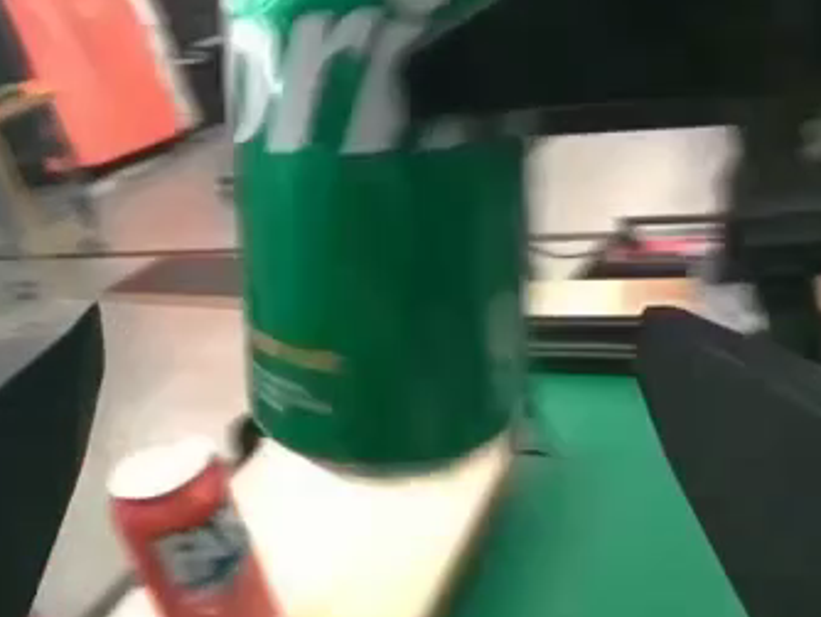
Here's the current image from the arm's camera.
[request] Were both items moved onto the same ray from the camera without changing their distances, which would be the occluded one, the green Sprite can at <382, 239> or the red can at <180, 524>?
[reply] the red can
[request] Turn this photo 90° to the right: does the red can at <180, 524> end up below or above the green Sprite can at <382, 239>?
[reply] above
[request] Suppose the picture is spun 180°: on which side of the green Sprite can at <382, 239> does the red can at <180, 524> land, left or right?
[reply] right
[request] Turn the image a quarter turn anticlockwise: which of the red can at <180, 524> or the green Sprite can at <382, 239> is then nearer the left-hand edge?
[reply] the green Sprite can
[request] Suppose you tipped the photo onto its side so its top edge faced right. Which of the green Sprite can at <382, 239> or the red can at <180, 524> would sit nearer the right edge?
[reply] the green Sprite can
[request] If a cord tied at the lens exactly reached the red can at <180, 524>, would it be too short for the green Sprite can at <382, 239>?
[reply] no
